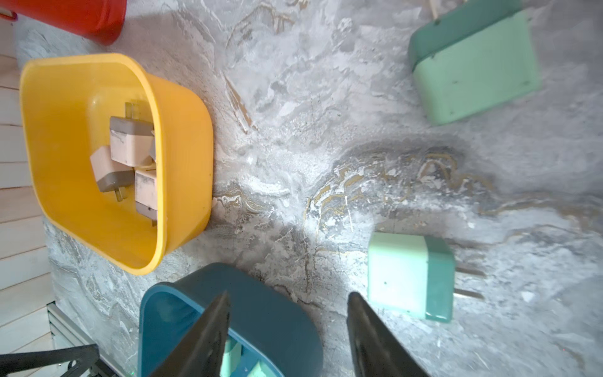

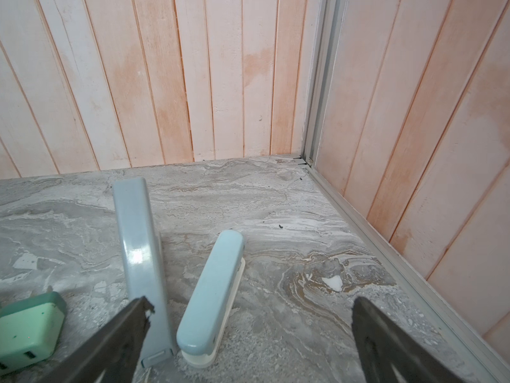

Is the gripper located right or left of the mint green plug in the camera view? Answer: right
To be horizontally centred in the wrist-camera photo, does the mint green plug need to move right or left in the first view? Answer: left
